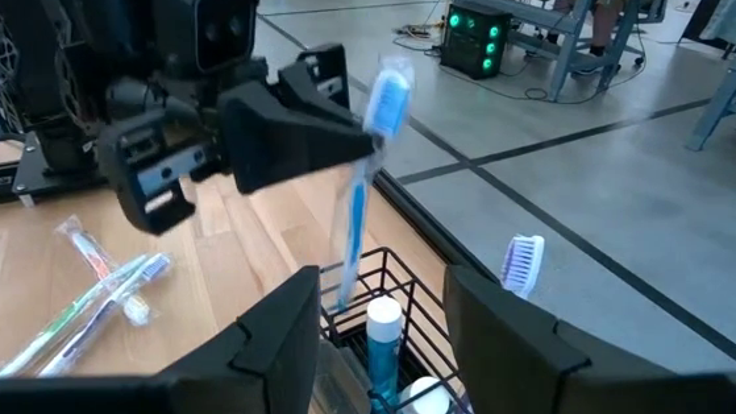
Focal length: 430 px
Q1. Point (174, 73) vs point (475, 216): is the first one farther from the camera? Return a boolean.
A1. false

Q2. which is nearer, point (285, 19) or the wrapped blue toothbrush located at (360, 203)
A2. the wrapped blue toothbrush located at (360, 203)

Q3. please estimate depth for point (483, 181)
Measure in mm. Don't use digits.
A3. two thousand two hundred nine millimetres

Q4. Point (320, 248) or point (181, 30), which one's closer?
A4. point (181, 30)

Q5. Give me the range from the camera to point (500, 301). Measure in mm. Don't use digits.
A5. eighty-five millimetres

